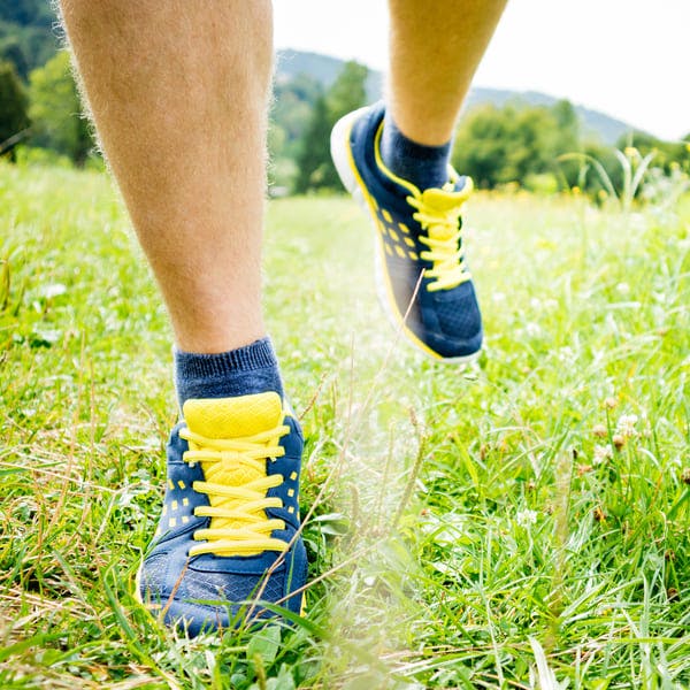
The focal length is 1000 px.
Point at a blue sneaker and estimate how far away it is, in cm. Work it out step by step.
Location: (412, 242)
Endpoints: (354, 113), (465, 359)
Apparent size = √((465 − 354)² + (359 − 113)²) = 270 px
True size ≈ 26.1 cm
Depth = focal length × true size / apparent size = 1000 × 26.1 / 270 = 96.7 cm
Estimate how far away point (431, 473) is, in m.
0.843
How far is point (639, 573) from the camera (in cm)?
72.8
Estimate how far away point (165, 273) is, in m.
0.720
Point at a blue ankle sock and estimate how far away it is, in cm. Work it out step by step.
Location: (228, 373)
Endpoints: (175, 378), (277, 367)
Apparent size = √((277 − 175)² + (378 − 367)²) = 103 px
True size ≈ 7.7 cm
Depth = focal length × true size / apparent size = 1000 × 7.7 / 103 = 74.8 cm
